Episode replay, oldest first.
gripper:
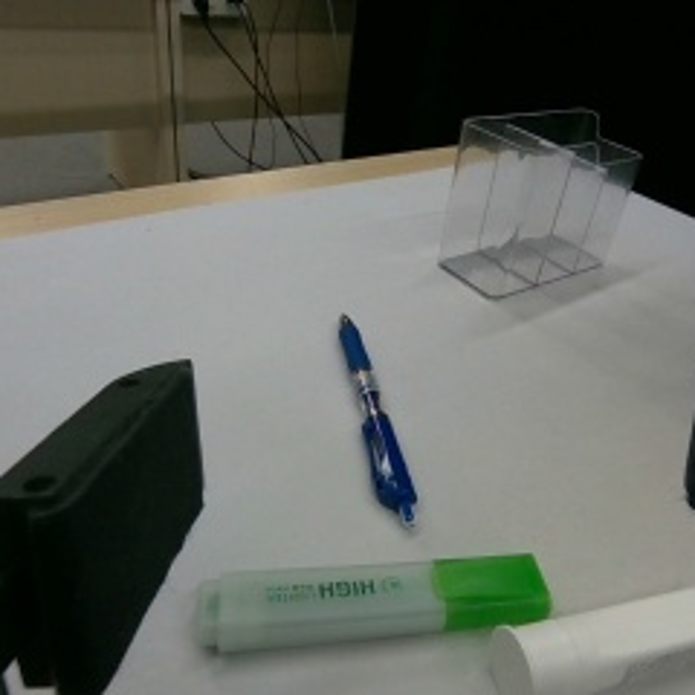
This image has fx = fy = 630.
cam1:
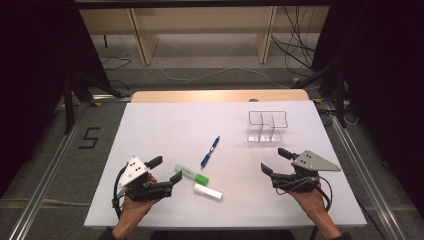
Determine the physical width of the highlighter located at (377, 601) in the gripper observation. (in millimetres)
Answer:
About 23 mm, judging by the image.
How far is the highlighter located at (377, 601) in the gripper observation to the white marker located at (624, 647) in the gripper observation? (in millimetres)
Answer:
It's about 80 mm.
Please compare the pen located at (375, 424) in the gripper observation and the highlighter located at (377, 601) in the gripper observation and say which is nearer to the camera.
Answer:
The highlighter is closer.
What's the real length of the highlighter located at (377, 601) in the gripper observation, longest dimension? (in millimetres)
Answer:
My estimate is 119 mm.
